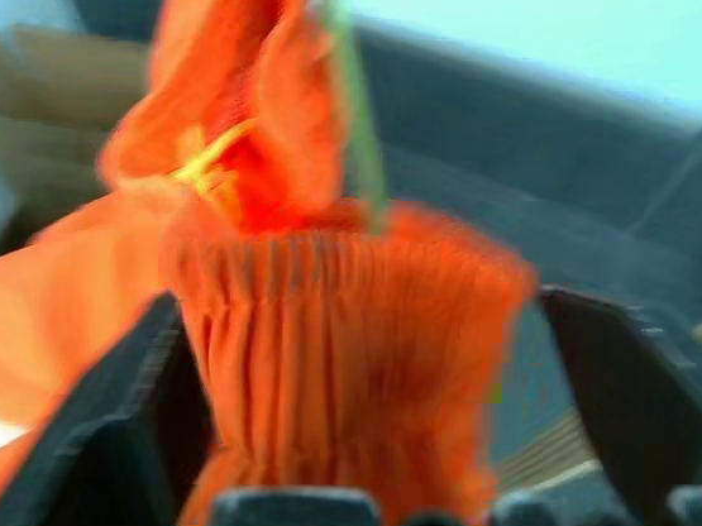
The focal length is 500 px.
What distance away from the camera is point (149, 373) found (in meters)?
0.065

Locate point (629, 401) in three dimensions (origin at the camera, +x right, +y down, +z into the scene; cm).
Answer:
(4.3, 2.1, 7.7)

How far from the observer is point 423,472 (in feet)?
0.265

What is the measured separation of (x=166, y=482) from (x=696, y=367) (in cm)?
7.2

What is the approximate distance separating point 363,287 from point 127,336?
0.035 meters

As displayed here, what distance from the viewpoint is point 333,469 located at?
77mm

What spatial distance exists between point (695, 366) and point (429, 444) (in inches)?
1.61

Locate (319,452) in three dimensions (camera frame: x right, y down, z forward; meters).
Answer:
(-0.005, 0.029, 0.078)

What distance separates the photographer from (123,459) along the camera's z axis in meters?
0.062

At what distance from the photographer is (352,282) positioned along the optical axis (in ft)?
0.234

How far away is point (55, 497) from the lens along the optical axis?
0.179ft

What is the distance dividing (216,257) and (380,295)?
0.024 m

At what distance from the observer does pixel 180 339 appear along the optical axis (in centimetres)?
7.2

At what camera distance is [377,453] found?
0.081m

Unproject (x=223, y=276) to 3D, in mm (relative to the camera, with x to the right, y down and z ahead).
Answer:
(-17, 2, 67)

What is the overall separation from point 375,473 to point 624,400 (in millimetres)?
40

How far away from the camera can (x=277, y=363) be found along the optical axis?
73 mm
